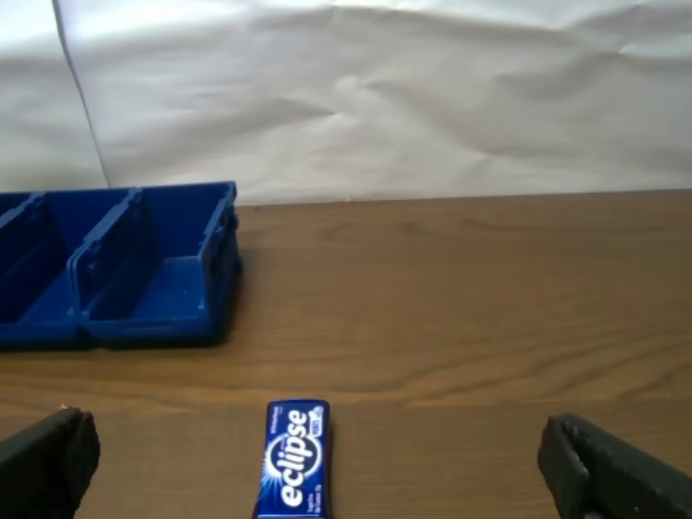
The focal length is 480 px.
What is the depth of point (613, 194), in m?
0.598
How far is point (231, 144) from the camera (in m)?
0.572
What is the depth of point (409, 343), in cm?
37.7
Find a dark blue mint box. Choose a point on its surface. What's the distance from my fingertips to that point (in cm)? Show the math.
Where the fingertips would meet: pixel (323, 414), depth ≈ 9.9 cm
Dark blue mint box: pixel (293, 503), depth ≈ 24.2 cm
Forward = object depth − fingertip depth = 24.2 − 9.9 = 14.3 cm
Right of the fingertips ≈ -1.5 cm
Down from the fingertips ≈ 8.9 cm
Total distance = √(forward² + right² + down²) = √(14.3² + (-1.5)² + 8.9²) = 16.9 cm
